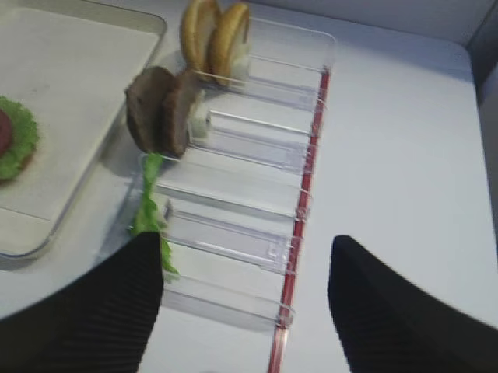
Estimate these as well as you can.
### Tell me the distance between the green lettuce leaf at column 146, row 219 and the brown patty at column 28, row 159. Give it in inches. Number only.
7.8

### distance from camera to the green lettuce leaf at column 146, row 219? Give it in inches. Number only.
12.1

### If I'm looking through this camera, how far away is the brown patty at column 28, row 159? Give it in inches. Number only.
16.4

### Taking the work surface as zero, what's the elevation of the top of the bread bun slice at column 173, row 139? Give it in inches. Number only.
3.8

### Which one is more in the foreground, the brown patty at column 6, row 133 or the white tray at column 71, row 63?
brown patty

